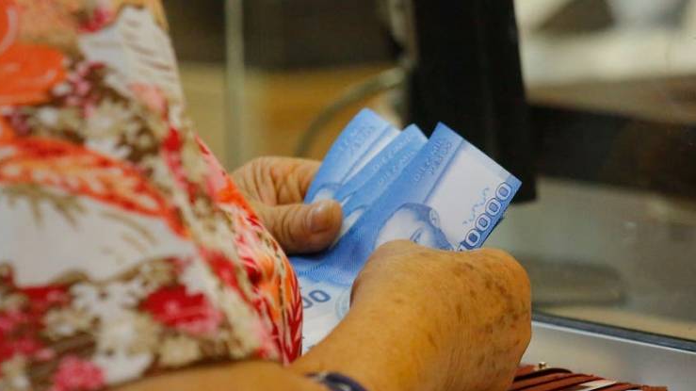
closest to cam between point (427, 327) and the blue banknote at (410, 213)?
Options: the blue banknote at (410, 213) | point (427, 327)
point (427, 327)
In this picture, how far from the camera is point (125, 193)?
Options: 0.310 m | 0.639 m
0.639 m
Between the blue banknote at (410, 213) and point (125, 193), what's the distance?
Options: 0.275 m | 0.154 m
0.275 m
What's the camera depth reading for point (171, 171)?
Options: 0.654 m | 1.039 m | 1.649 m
0.654 m
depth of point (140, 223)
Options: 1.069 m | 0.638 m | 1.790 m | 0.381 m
0.638 m
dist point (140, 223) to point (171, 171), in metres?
0.028 m
